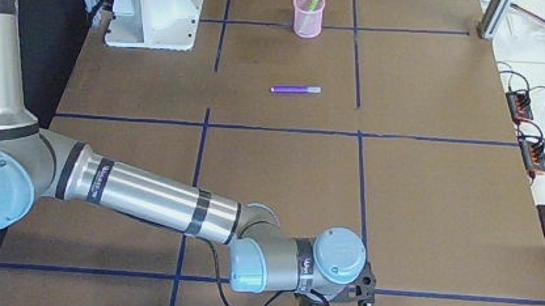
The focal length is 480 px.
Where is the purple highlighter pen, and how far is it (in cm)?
(274, 89), 132.0 cm
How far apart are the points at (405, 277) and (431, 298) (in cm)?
6.4
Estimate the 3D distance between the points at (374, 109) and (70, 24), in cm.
99.2
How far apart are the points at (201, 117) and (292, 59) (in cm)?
32.4
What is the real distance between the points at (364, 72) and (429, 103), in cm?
19.6
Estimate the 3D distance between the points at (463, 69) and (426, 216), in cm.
49.5
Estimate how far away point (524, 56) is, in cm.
154.6
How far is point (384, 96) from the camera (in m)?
1.309
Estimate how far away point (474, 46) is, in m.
1.418
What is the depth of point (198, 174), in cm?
116.7
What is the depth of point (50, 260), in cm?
104.3
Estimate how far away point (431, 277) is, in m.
1.025
